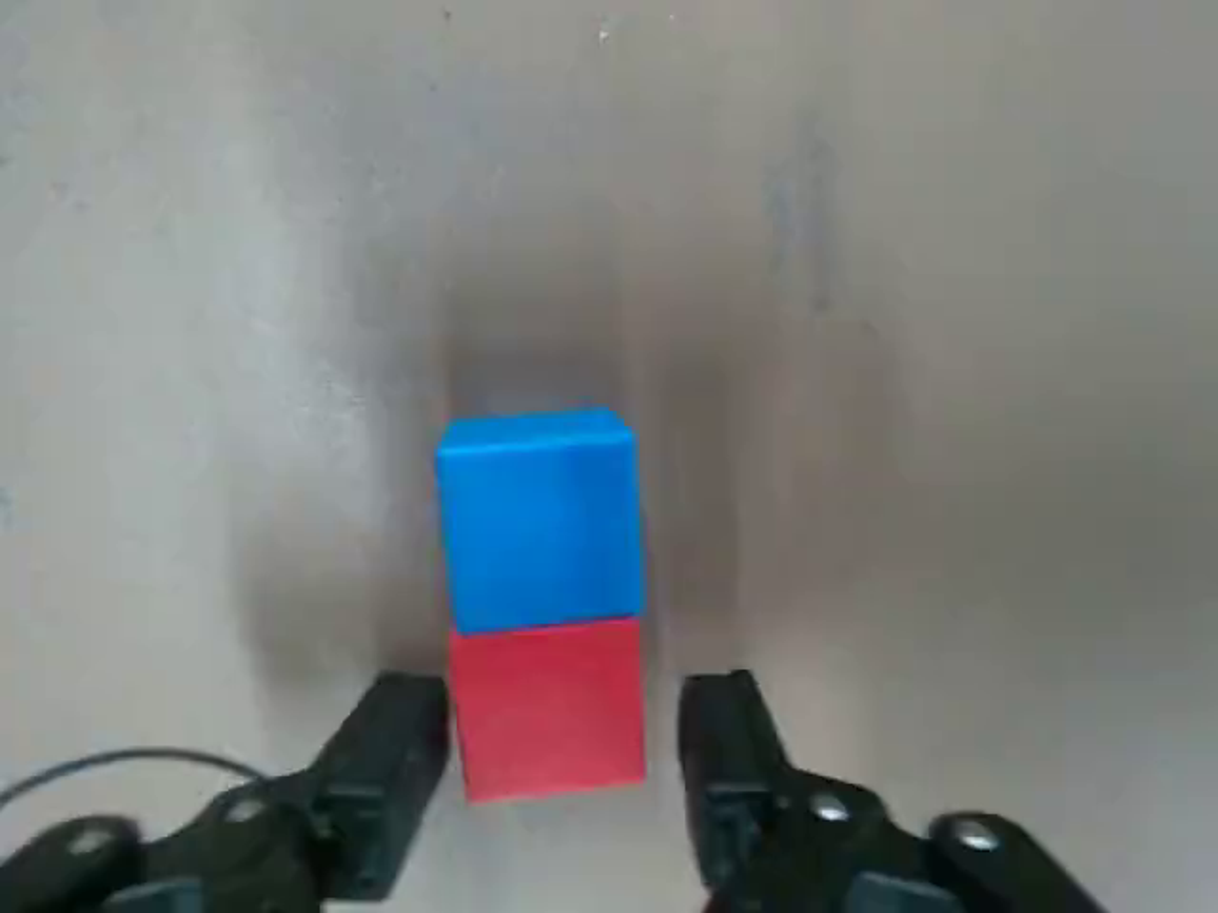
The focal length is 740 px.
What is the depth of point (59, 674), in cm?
15.7
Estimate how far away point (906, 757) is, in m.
0.190
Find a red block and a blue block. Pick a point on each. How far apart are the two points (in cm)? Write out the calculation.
Red block: at (550, 710), depth ≈ 13.7 cm
Blue block: at (539, 516), depth ≈ 12.8 cm
Offset across the image ≈ 3.7 cm
Depth offset = 13.7 - 12.8 = 0.9 cm
Straight-line distance = sqrt(offset across the image^2 + depth offset^2) = sqrt(3.7^2 + 0.9^2) = 3.8 cm
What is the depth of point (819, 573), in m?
0.177
